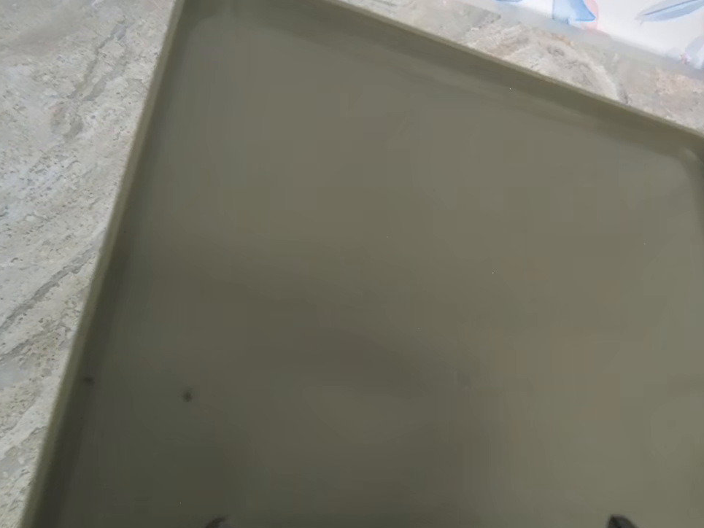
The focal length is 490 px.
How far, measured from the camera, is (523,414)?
0.128m

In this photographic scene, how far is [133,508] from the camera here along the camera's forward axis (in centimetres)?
10.4

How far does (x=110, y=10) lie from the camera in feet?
1.219

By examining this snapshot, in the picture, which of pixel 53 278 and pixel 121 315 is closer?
pixel 121 315

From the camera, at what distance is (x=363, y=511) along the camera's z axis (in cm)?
11.3

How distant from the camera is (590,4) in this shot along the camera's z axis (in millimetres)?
508

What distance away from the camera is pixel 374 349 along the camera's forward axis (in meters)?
0.125

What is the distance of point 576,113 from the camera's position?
0.167m

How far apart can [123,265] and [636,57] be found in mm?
596

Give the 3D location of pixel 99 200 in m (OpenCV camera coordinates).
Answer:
(-0.150, -0.037, 0.326)

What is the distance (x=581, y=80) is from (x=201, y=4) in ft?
1.482

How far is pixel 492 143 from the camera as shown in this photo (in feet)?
0.506

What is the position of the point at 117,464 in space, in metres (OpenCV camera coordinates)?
(-0.045, 0.037, 0.106)

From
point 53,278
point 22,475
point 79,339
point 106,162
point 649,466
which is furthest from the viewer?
point 106,162

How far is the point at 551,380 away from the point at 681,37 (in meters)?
0.602

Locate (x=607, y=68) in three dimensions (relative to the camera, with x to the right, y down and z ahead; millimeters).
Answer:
(280, -199, 496)

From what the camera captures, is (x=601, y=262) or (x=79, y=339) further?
(x=601, y=262)

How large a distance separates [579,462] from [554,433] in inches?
0.40

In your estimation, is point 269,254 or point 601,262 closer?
point 269,254

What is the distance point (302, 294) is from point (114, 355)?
0.041 meters

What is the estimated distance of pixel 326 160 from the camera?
0.138 m

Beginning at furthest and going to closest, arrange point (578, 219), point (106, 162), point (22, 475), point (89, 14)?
point (89, 14) > point (106, 162) > point (22, 475) > point (578, 219)

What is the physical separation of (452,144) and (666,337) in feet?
0.299
